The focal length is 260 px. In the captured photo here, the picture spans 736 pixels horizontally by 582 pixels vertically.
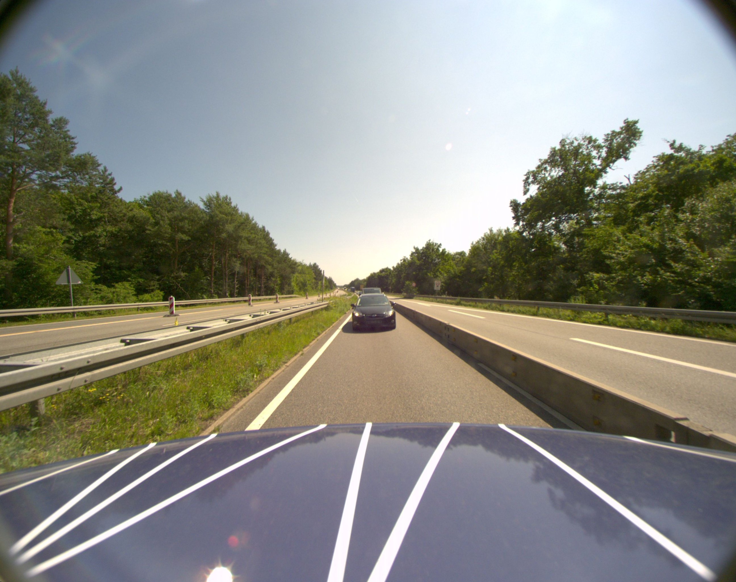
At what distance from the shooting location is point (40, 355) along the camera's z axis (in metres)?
6.34

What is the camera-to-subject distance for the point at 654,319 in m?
8.69

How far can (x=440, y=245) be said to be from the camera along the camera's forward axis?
54149 mm

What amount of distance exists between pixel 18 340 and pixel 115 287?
19.5m

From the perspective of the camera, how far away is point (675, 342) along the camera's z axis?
24.2 ft

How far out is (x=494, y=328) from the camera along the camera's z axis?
1081 centimetres

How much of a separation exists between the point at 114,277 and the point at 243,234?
47.3 ft

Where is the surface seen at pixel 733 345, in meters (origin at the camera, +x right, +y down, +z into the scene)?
(9.42, 1.34, 6.69)

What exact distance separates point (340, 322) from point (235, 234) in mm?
26358

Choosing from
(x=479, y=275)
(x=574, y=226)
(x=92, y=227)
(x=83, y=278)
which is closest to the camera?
(x=83, y=278)

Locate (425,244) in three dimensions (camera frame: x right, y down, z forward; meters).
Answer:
(12.11, -10.54, 55.50)

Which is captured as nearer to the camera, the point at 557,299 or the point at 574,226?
the point at 557,299

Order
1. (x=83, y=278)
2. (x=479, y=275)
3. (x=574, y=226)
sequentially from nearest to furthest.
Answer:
1. (x=83, y=278)
2. (x=574, y=226)
3. (x=479, y=275)

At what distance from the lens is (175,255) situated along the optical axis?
1302 inches

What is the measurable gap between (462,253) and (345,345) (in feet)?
230

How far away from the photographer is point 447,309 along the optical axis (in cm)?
2111

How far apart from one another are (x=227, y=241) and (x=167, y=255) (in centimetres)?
827

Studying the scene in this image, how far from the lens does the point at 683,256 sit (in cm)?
1039

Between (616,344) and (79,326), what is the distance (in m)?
21.7

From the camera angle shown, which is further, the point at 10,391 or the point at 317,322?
the point at 317,322

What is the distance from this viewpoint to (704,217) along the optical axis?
32.7 feet

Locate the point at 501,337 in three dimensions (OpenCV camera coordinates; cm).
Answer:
(452, 150, 888)

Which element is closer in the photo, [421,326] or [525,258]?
[421,326]
